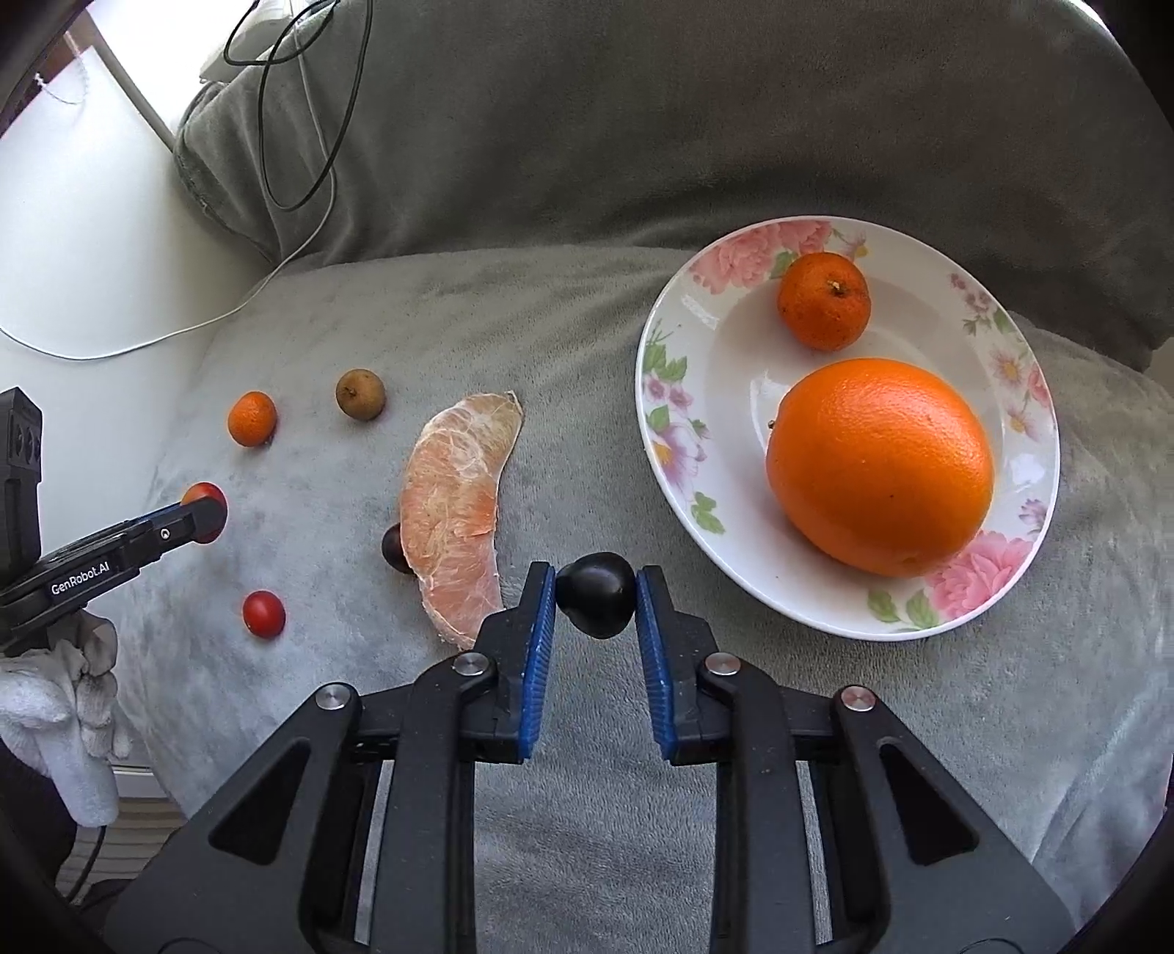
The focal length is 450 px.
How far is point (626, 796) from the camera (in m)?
0.13
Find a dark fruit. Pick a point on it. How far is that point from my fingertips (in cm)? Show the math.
Where the fingertips would meet: at (593, 587), depth ~ 12.9 cm
Dark fruit: at (593, 588), depth ~ 11.4 cm
Forward = object depth - fingertip depth = 11.4 - 12.9 = -1.5 cm
Right of the fingertips ~ 0.0 cm
Down from the fingertips ~ -0.4 cm
Straight-line distance = sqrt(forward**2 + right**2 + down**2) = sqrt((-1.5)**2 + 0.0**2 + (-0.4)**2) = 1.6 cm
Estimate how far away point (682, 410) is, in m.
0.16
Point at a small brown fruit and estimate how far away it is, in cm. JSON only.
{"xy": [360, 395], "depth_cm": 20.9}
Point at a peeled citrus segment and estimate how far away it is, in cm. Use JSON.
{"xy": [458, 459], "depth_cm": 17.0}
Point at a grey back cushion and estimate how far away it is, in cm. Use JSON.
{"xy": [450, 157], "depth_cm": 22.6}
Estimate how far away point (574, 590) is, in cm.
11.5
